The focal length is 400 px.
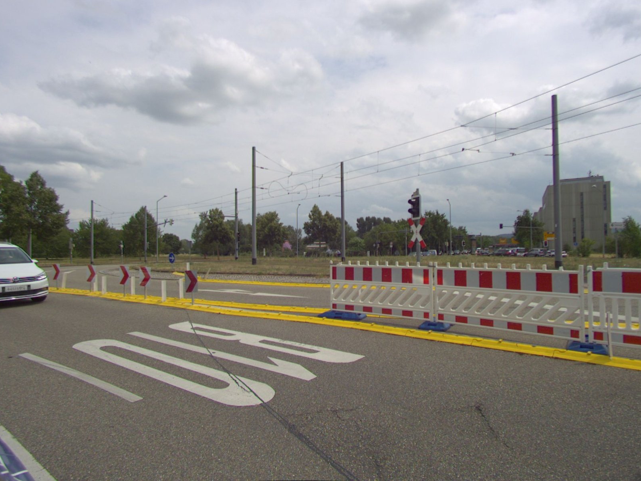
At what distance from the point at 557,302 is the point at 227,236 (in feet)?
218

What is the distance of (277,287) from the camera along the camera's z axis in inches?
485

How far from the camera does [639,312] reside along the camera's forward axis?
735 cm

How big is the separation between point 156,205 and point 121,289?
54397 millimetres

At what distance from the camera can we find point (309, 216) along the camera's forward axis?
7716 cm

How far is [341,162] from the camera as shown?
35.2m

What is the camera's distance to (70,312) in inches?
333

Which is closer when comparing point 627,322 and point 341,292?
point 627,322

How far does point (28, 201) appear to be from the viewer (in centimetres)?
4636

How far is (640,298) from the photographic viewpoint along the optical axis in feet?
30.1

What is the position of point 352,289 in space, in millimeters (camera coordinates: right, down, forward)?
(914, 1369, 11606)

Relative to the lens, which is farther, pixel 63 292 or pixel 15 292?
pixel 63 292

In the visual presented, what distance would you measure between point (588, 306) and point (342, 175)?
28.2 meters

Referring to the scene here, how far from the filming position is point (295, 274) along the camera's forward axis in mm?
16447

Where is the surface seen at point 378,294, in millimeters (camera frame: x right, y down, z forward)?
(1525, 1364, 10599)

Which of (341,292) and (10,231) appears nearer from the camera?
(341,292)

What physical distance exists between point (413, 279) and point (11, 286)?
9.97 metres

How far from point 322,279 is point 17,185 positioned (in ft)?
161

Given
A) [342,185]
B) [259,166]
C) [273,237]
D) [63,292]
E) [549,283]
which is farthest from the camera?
[273,237]

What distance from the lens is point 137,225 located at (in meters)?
69.2

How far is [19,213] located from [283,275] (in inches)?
1691

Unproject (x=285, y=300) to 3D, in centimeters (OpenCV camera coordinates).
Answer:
(-84, 141, 965)

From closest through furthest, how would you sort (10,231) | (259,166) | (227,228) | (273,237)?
(259,166), (10,231), (227,228), (273,237)
